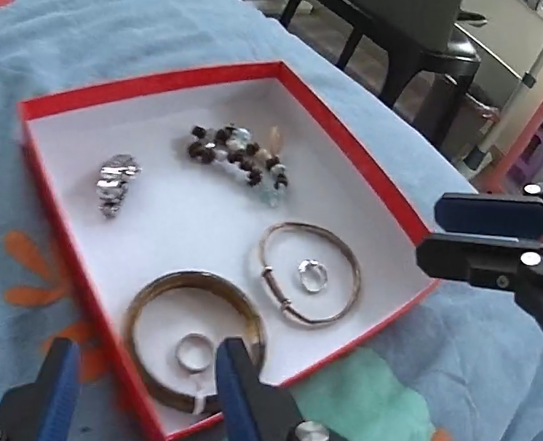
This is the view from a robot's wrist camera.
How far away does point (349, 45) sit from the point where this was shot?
58.9 in

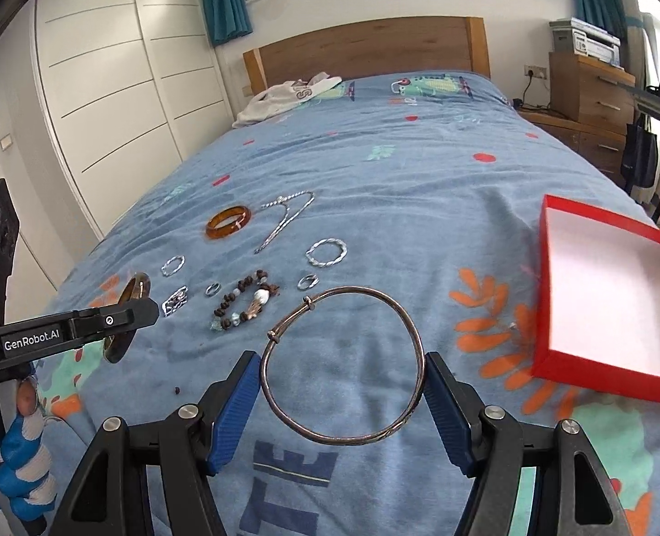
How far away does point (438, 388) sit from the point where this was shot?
3.3 in

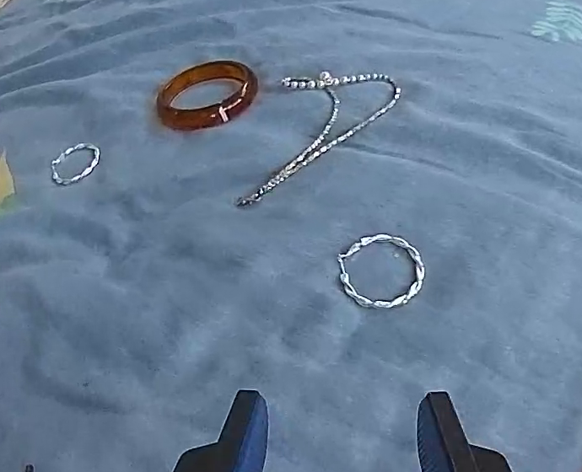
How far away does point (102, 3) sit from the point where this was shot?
21.2 in

